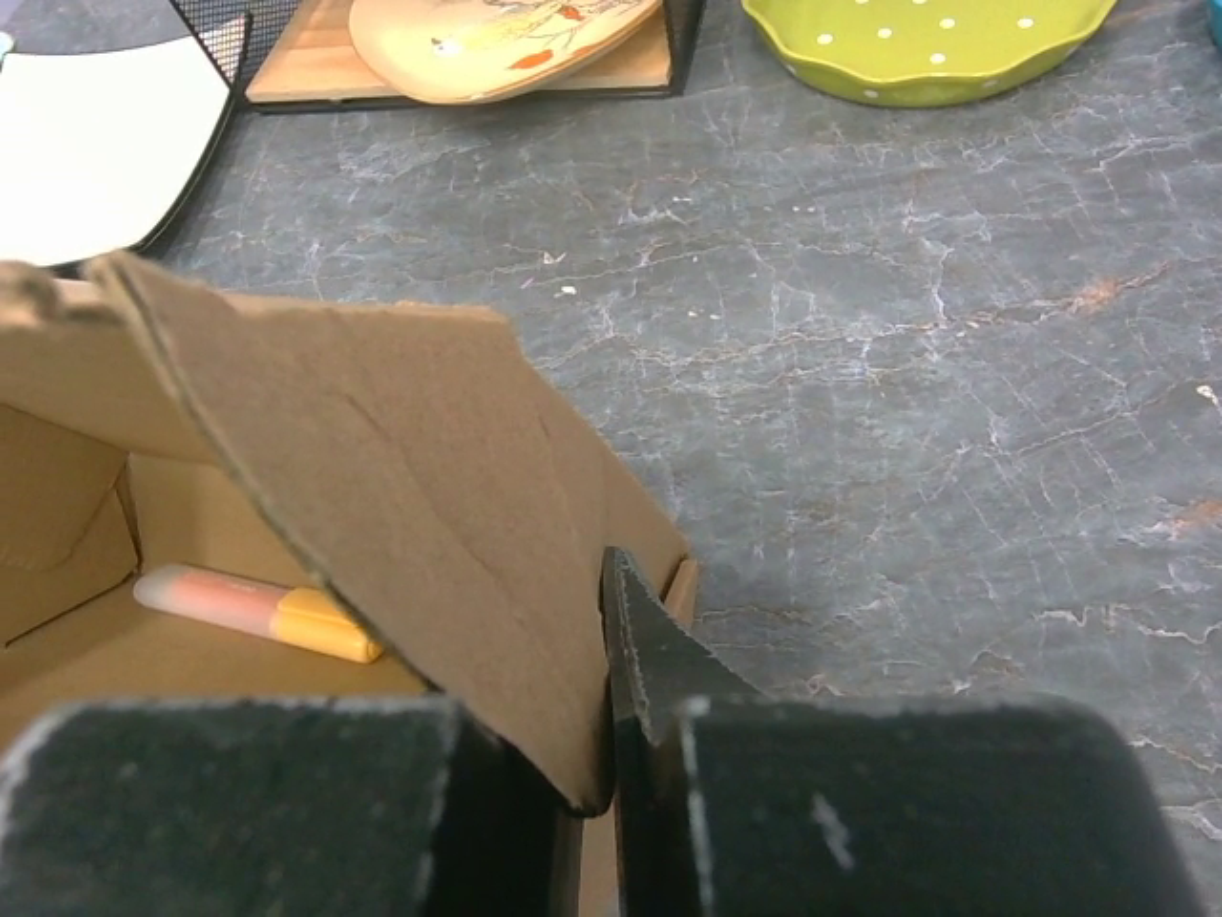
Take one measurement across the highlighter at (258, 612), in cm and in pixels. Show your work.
Real size ≈ 2.1 cm
Edge pixels: (253, 635), (266, 585)
Size in the image = sqrt((266 - 253)^2 + (635 - 585)^2) = 52 px
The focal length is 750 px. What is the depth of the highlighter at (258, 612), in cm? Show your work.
Depth = focal length * real size / size in the image = 750 * 2.1 / 52 = 30.3 cm
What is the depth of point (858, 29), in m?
0.397
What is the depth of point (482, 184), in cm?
41.5
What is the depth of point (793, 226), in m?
0.355
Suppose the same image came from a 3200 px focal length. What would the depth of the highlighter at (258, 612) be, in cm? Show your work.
Depth = focal length * real size / size in the image = 3200 * 2.1 / 52 = 129.2 cm
